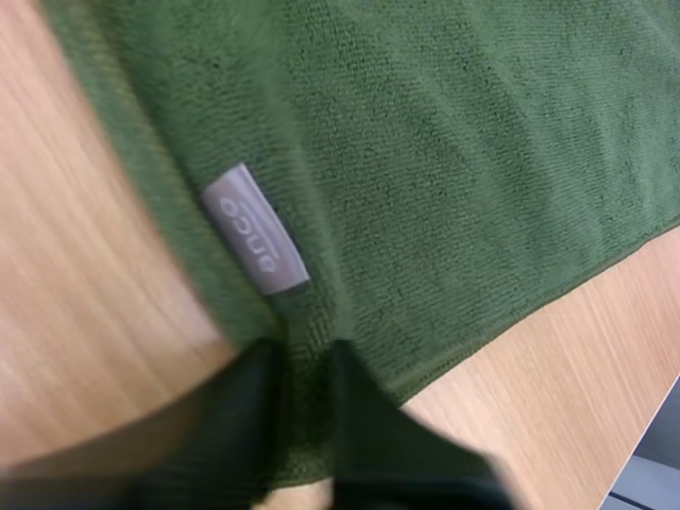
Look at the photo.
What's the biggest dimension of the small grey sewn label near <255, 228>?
It measures roughly 0.036 m.

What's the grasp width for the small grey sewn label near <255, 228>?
That'd be about 0.015 m.

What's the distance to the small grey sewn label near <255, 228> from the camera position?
The camera is 0.113 m from the small grey sewn label near <255, 228>.

